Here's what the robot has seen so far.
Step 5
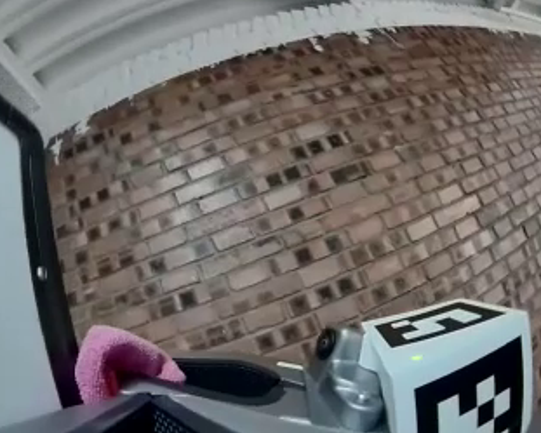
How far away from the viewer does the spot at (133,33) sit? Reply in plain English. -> The depth is 1075mm.
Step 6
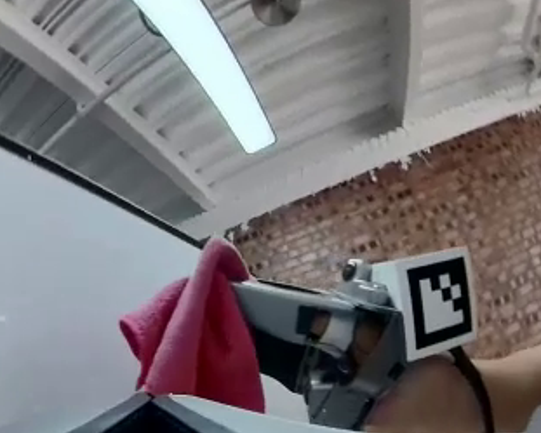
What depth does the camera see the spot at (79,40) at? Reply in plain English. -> Somewhere near 981mm.
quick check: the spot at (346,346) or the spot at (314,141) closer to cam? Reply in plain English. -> The spot at (346,346) is the nearer one.
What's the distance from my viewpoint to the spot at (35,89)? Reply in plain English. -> 1030mm.
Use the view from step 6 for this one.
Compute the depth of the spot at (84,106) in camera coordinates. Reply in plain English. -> It's 1082mm away.
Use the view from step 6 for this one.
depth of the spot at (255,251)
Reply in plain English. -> Estimated at 2103mm.
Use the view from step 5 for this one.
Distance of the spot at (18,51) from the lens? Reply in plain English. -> About 768mm.
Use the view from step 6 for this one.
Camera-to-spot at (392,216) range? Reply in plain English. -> The spot at (392,216) sits about 1999mm away.
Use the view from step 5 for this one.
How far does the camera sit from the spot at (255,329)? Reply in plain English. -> The depth is 659mm.
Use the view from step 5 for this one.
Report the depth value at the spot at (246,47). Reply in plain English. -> That's 1044mm.
